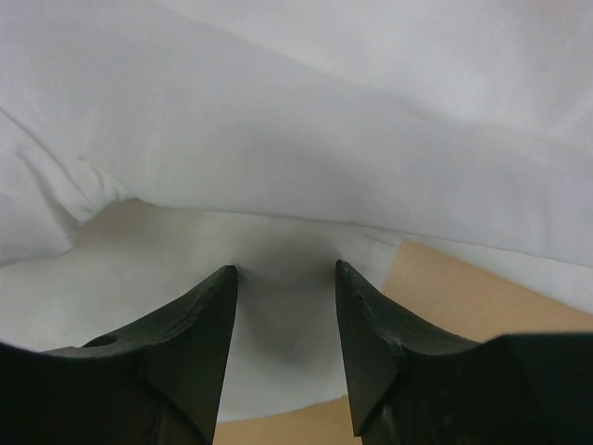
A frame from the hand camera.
What's the z-distance of the folded sleeve seen at column 278, row 315 from the camera? The estimated depth of the folded sleeve seen at column 278, row 315 from the camera is 0.157m.
Depth estimate for the spot at column 401, row 287, please. The range from the camera to the spot at column 401, row 287 is 0.155m.
Depth comparison between the spot at column 115, row 336 and the spot at column 408, row 283: which is farther? When the spot at column 115, row 336 and the spot at column 408, row 283 are compared by camera distance, the farther is the spot at column 408, row 283.
Estimate depth: the spot at column 490, row 333. The z-distance from the camera to the spot at column 490, row 333 is 0.163m.
From this vantage point, how far off is the spot at column 575, row 121? In this image, the depth of the spot at column 575, row 121 is roughly 0.125m.
